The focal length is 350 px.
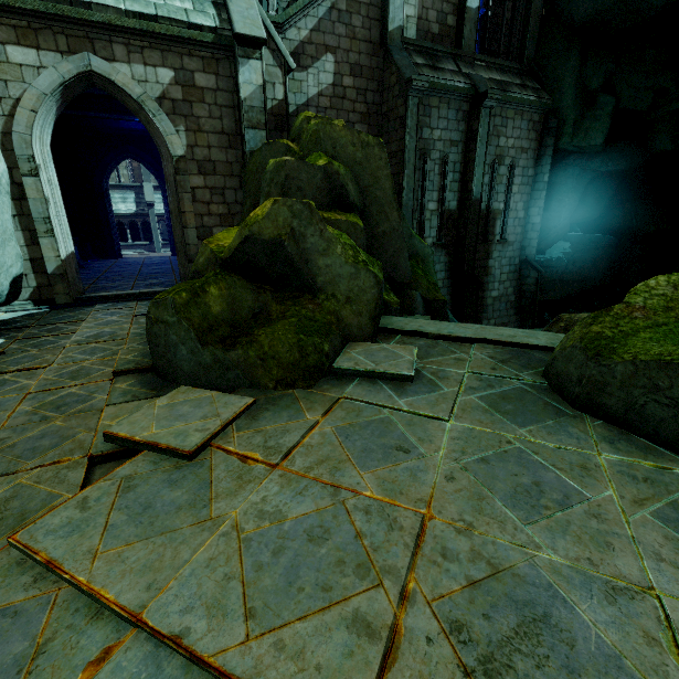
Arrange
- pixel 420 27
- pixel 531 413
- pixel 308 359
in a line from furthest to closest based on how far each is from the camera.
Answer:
pixel 420 27
pixel 308 359
pixel 531 413

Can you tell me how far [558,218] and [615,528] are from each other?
17.3 m

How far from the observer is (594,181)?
52.9ft

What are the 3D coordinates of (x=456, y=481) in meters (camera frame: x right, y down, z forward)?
(0.91, 1.11, 2.75)

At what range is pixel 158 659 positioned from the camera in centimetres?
166

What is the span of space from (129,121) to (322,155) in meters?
14.1

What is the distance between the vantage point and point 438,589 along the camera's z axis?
6.38 feet

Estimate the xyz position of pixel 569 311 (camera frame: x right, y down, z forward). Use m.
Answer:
(13.49, -1.61, 20.93)

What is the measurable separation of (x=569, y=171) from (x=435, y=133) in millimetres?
7107

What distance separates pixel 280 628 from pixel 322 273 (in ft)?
14.8

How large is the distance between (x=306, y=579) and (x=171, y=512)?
43.6 inches

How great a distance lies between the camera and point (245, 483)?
273 centimetres

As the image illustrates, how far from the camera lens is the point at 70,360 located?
544cm

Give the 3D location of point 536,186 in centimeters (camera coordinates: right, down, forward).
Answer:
(833, -651, 1512)

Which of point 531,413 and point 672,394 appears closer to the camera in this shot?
point 672,394

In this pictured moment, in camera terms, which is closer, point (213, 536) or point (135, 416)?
point (213, 536)

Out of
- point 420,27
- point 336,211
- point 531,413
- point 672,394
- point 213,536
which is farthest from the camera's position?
point 420,27

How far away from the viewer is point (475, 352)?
5295 mm

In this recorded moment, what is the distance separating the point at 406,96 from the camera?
11091 millimetres

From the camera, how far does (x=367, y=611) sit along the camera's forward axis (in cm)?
181

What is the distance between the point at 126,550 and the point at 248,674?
1123 millimetres

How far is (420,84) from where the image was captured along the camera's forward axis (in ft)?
35.6

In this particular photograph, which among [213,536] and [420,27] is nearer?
[213,536]
